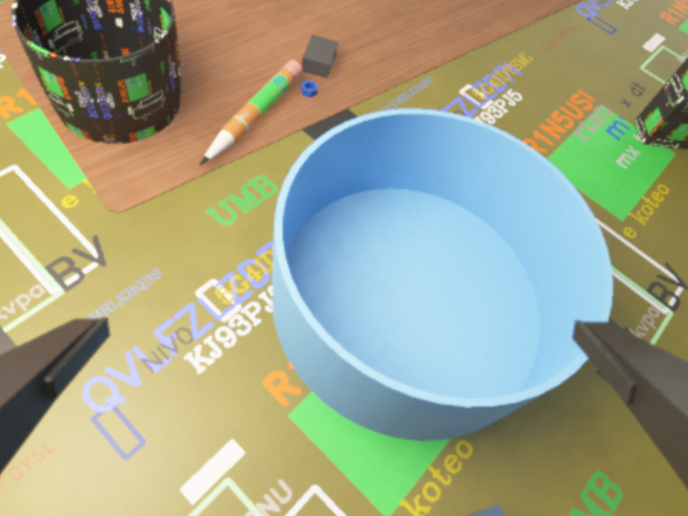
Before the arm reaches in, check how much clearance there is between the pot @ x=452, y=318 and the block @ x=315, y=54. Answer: 12cm
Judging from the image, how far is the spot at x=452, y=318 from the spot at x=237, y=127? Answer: 22cm
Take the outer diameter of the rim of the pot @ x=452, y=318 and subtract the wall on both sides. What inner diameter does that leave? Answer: 19cm
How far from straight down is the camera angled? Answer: 31°
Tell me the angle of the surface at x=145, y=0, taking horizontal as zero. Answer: 89°
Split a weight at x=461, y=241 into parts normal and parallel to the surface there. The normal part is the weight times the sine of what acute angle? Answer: 90°
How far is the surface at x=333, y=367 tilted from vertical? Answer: 1°
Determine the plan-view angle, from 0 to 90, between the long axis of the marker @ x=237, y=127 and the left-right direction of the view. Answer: 61°
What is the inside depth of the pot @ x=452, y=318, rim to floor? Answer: 8cm
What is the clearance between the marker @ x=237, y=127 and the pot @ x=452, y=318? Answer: 8cm
